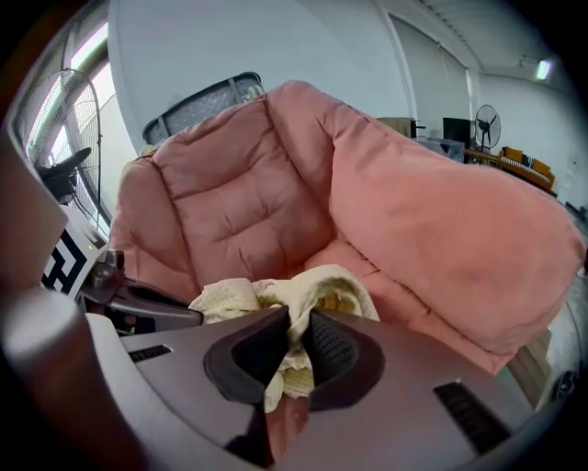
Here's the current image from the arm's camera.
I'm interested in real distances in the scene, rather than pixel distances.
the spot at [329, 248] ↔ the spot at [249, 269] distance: 0.196 metres
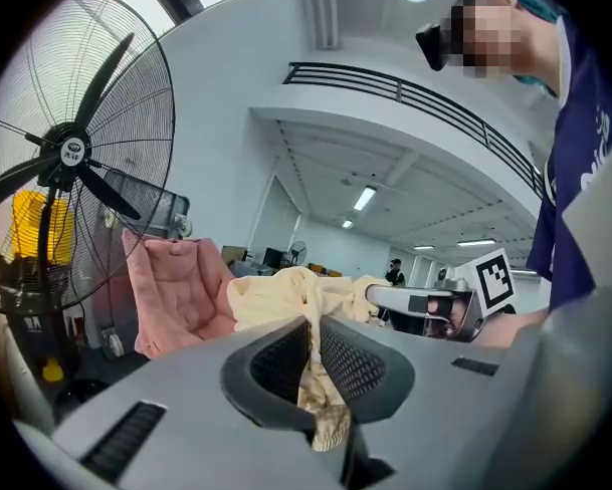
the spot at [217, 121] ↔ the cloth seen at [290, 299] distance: 1.837 metres
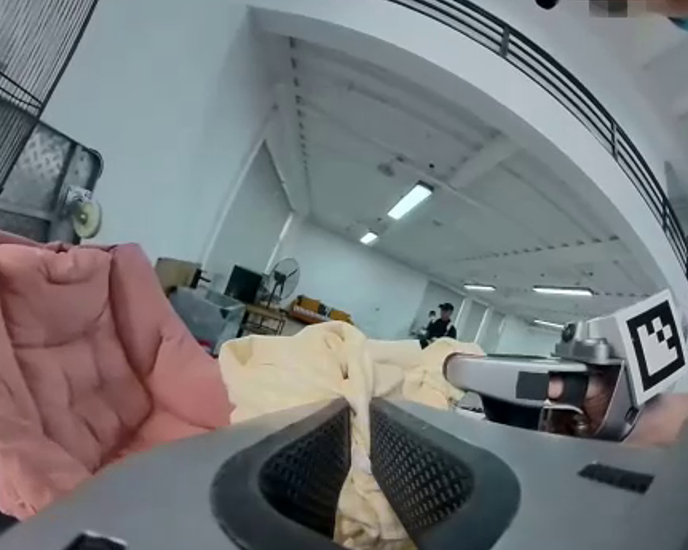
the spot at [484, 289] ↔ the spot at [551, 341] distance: 2.573 metres
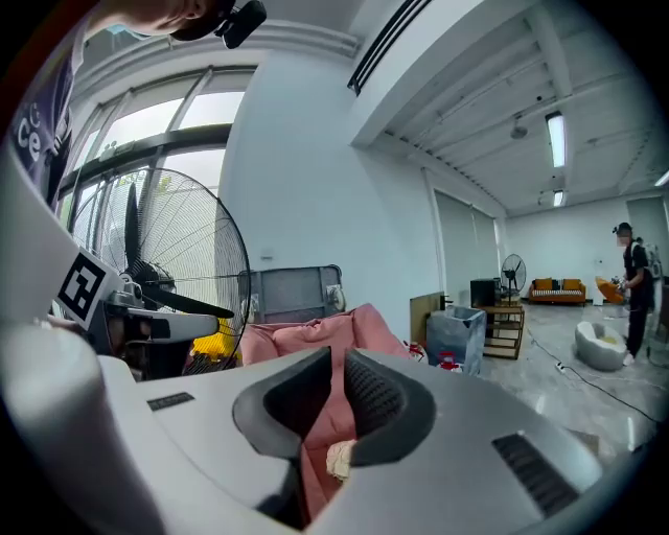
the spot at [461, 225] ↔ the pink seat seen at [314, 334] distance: 3.301 metres
